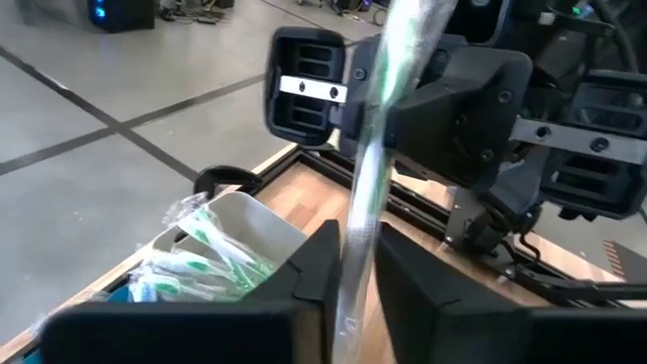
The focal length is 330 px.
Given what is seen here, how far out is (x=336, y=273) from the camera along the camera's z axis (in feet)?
0.276

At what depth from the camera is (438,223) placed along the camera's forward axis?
596mm

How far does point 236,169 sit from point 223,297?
21.3cm

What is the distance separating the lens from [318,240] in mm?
88

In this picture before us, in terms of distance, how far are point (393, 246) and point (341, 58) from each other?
0.139 m

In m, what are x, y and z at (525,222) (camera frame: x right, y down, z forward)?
(0.306, 0.059, 0.498)

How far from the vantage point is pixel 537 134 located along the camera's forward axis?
0.148 meters

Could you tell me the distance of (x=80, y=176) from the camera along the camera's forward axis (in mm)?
1535

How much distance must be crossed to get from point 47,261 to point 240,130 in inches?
50.77

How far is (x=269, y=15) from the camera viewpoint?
14.928ft

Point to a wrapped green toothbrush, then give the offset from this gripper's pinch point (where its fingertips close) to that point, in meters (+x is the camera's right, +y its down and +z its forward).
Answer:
(376,153), offset (0.006, -0.029, -0.005)

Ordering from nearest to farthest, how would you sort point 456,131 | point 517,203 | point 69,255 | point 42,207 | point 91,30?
1. point 456,131
2. point 517,203
3. point 69,255
4. point 42,207
5. point 91,30

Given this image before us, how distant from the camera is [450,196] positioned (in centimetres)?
67.9

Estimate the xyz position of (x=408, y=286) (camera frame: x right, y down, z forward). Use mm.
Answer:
(18, 22, 69)

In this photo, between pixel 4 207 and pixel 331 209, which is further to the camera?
pixel 4 207

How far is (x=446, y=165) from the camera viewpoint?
145mm

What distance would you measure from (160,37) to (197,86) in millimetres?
917

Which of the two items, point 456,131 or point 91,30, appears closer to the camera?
point 456,131
